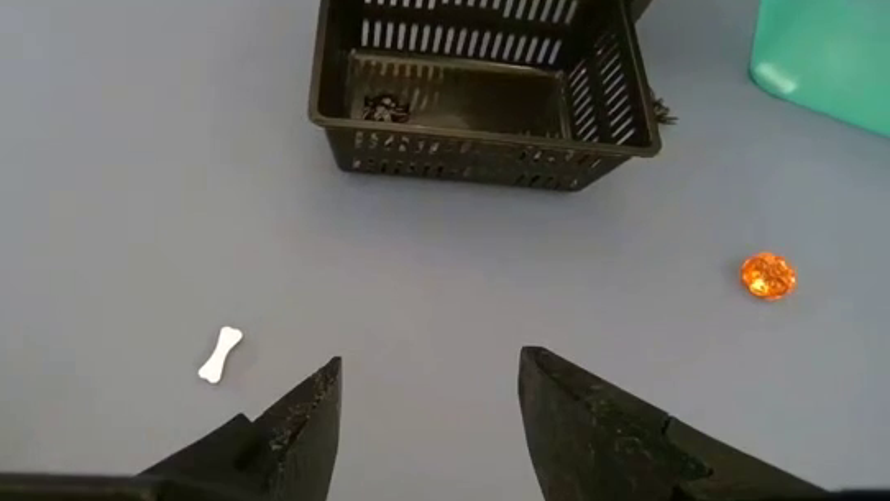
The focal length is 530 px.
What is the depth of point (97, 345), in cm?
23.0
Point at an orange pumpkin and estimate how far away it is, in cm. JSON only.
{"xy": [767, 276], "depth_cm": 26.4}
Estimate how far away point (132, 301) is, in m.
0.24
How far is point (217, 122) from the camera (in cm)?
28.3
